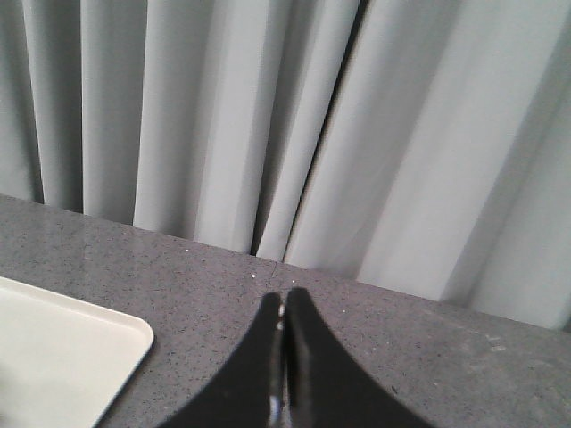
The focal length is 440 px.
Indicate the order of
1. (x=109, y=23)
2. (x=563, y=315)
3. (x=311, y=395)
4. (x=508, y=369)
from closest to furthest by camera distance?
(x=311, y=395), (x=508, y=369), (x=109, y=23), (x=563, y=315)

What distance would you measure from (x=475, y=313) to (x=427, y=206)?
0.568ft

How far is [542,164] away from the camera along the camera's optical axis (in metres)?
0.592

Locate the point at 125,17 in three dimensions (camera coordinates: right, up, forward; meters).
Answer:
(-0.209, 0.247, 0.587)

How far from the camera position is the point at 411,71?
0.560m

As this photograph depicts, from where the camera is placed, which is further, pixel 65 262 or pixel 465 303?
pixel 465 303

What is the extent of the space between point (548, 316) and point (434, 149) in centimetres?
30.8

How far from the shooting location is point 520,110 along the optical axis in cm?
53.0

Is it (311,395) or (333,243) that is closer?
(311,395)

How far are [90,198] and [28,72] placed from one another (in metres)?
0.199

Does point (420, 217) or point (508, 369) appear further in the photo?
point (420, 217)

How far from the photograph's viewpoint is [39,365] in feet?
1.392

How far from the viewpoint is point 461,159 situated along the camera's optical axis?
582mm

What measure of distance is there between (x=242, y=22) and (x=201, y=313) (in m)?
0.360

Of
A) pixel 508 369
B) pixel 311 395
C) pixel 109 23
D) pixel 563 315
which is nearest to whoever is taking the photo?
pixel 311 395

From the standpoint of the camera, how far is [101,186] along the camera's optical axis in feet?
2.264

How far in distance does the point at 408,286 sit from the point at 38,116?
598 mm

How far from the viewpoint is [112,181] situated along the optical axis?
2.287ft

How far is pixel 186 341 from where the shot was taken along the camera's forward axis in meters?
0.490

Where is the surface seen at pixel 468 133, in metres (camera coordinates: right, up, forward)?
(0.239, 0.091, 0.568)

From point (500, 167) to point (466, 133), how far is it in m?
0.060

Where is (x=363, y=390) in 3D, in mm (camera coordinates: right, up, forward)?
(13, -29, 69)

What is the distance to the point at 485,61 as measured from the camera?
53.4cm
